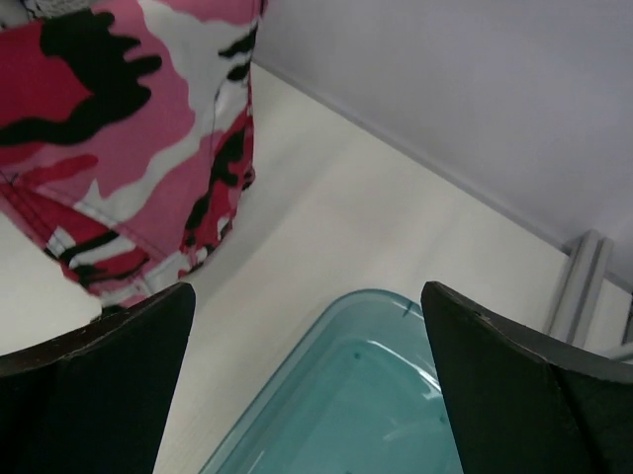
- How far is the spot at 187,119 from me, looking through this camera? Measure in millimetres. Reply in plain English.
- From where the picture was taken, the spot at 187,119 is about 326 mm away.
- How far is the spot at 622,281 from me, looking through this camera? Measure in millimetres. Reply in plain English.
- From where the picture was taken, the spot at 622,281 is about 637 mm away.
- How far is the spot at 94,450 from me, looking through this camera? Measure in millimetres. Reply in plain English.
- From where the picture was taken, the spot at 94,450 is about 85 mm away.
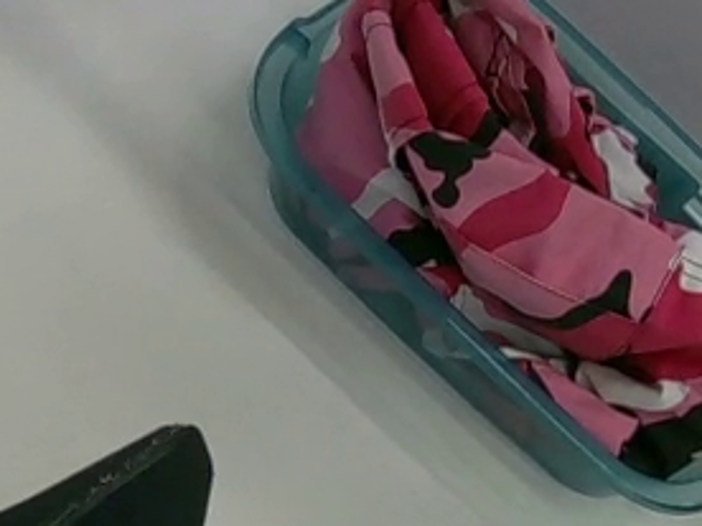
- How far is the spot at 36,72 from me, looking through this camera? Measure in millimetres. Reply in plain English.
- From where the picture was taken, the spot at 36,72 is about 602 mm away.
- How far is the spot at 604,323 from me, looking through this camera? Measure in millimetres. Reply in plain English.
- From where the picture was taken, the spot at 604,323 is about 501 mm away.
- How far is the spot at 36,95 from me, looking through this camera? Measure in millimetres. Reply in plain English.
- From where the picture was taken, the spot at 36,95 is about 594 mm away.
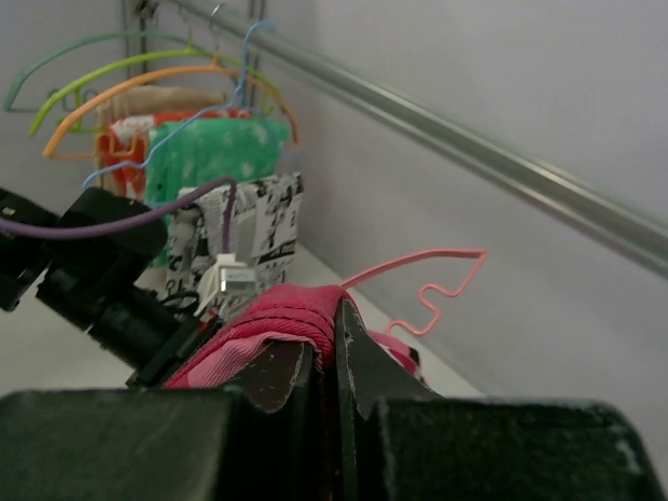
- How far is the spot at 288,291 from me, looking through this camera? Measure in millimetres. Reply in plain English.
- From where the picture was taken, the spot at 288,291 is about 123 mm away.
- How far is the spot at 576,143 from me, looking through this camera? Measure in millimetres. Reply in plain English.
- From where the picture was taken, the spot at 576,143 is about 583 mm away.
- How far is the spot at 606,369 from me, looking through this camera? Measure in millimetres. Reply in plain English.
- From where the picture was taken, the spot at 606,369 is about 646 mm away.
